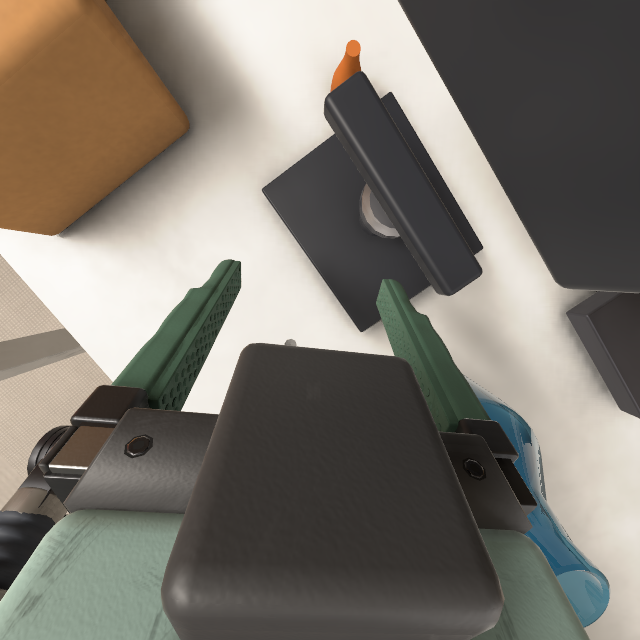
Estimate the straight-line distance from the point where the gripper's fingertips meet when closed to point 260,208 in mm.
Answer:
127

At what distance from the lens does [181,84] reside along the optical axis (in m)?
0.237

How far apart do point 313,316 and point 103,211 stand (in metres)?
0.208

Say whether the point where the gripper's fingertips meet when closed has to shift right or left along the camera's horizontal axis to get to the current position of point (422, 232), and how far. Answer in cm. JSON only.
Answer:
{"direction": "right", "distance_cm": 6.2}

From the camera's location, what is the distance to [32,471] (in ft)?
1.766

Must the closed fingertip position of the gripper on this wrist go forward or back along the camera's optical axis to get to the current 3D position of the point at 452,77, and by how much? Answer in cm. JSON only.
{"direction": "back", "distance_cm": 7.4}

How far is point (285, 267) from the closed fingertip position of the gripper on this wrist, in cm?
10.3

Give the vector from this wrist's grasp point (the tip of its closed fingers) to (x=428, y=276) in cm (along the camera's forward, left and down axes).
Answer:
(0.6, -7.1, -0.5)

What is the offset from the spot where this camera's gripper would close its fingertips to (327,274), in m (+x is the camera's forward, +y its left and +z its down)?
(0.080, -0.011, -0.018)

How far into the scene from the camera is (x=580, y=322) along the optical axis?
0.253 meters

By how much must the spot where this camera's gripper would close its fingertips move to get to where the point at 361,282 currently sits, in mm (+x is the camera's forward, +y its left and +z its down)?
(82, -41, -11)

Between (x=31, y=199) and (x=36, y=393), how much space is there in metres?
1.237

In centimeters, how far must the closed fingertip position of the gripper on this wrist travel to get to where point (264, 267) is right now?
10.9

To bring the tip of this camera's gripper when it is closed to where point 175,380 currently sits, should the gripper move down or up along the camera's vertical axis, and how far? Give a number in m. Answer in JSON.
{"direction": "down", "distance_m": 0.040}

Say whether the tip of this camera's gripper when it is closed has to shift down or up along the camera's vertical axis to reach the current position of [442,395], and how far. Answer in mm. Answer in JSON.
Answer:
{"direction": "down", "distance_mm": 46}

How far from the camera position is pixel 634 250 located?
77 millimetres

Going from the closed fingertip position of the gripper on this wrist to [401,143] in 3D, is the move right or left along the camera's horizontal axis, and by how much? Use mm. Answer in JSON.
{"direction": "right", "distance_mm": 48}

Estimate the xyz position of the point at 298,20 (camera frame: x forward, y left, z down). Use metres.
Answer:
(0.232, 0.018, -0.244)

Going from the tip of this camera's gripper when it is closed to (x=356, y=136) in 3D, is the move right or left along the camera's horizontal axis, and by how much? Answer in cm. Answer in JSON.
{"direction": "right", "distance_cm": 2.4}

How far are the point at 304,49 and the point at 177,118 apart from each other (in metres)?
0.120
